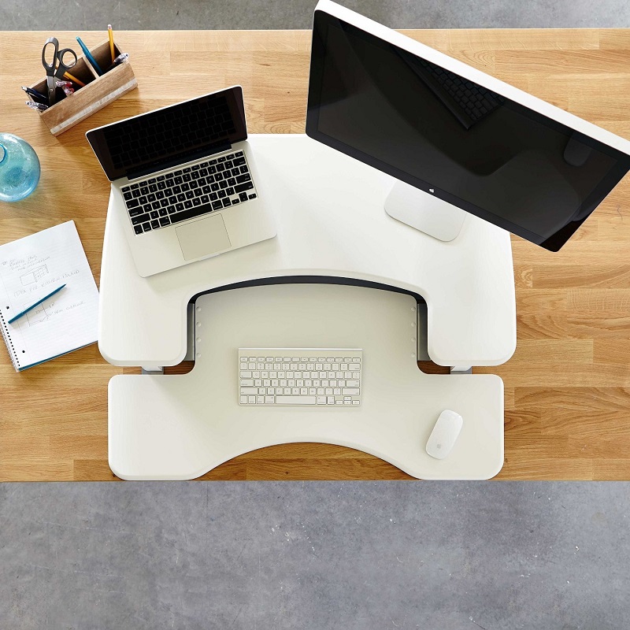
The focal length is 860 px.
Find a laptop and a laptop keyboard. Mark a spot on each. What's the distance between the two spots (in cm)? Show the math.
Laptop: at (185, 182), depth ~ 181.0 cm
Laptop keyboard: at (188, 192), depth ~ 181.1 cm
Difference in the image plane ~ 2.2 cm
Depth difference = 181.1 - 181.0 = 0.1 cm
Total distance = sqrt(difference in the image plane**2 + depth difference**2) = sqrt(2.2**2 + 0.1**2) = 2.2 cm
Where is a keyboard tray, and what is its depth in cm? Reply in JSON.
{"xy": [304, 319], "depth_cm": 192.6}
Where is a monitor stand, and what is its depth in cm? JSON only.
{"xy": [424, 212], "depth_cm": 182.4}
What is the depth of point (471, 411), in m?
1.904
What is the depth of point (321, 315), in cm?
192.7
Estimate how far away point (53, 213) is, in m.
2.009
